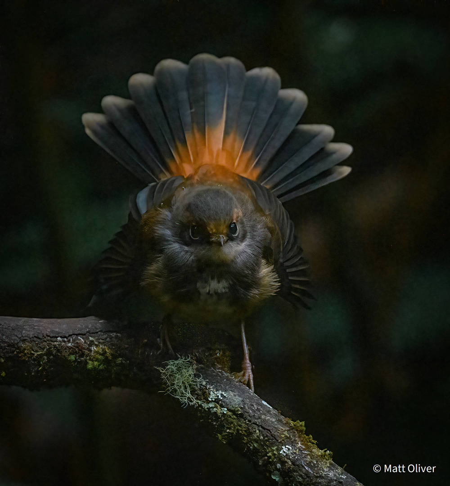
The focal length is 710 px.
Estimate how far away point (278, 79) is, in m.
0.32
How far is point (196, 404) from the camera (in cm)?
29.9
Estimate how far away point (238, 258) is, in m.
0.31
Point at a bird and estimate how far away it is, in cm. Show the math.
Location: (213, 189)
Opposite edges: (213, 56), (235, 376)
Apparent size = sqrt((235 - 213)**2 + (376 - 56)**2) = 321 px
Actual size ~ 14.5 cm
Distance = focal length * actual size / apparent size = 710 * 14.5 / 321 = 32.1 cm
